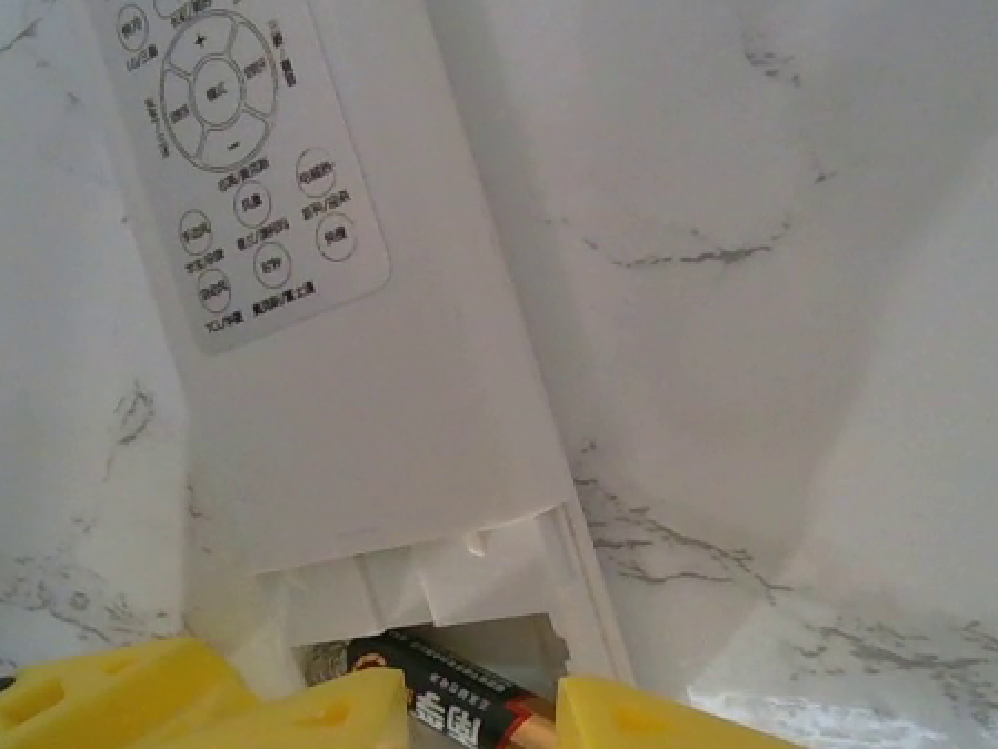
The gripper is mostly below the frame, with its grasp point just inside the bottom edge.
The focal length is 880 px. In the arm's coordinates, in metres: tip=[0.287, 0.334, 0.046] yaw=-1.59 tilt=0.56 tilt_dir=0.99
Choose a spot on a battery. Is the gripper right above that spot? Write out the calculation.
Battery: at (474, 705)
Where the gripper would land: (562, 639)
Gap right in the image ≈ -0.010 m
Gap up in the image ≈ -0.009 m
Image right, in the arm's axes = (cos(yaw), sin(yaw)) = (cos(-1.59), sin(-1.59)) = (-0.019, -1.000)
Image up, in the arm's axes = (-sin(yaw), cos(yaw)) = (1.000, -0.019)
Move = gap right × image right + gap up × image up = -0.010 × (-0.019, -1.000) + (-0.009) × (1.000, -0.019) = (-0.009, 0.010) m
Target = tip + move = (0.287, 0.334) + (-0.009, 0.010) = (0.278, 0.344) m
Length of the move = √((-0.009)² + 0.010²) = 0.013 m
Lined up (within 0.02 m)? 0.013 < 0.02, so yes
